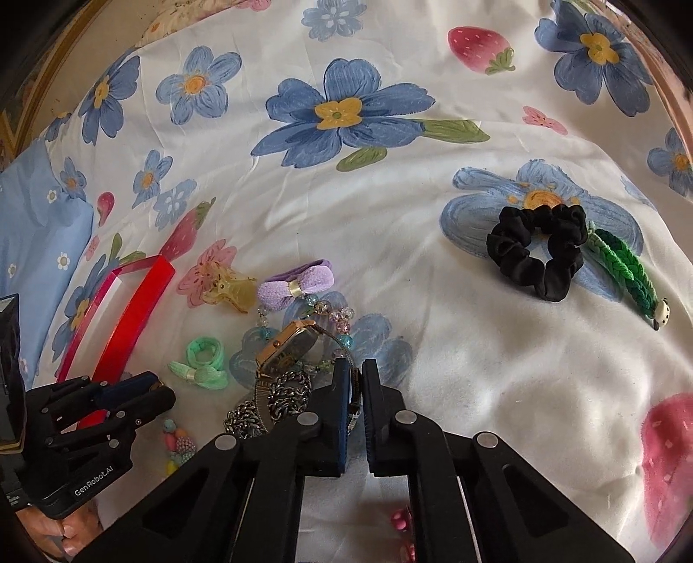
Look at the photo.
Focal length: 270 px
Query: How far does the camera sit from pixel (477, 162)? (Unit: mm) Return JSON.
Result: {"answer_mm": 214}
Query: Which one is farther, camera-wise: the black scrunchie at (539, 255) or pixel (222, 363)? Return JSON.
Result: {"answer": "pixel (222, 363)"}
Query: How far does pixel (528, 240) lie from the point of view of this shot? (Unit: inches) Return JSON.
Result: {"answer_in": 5.0}
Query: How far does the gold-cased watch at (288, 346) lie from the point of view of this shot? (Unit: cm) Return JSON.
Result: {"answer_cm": 13.1}
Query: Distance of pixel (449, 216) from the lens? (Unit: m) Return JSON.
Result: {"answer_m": 0.170}
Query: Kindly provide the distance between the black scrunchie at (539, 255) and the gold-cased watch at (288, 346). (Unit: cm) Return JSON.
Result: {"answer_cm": 15.0}
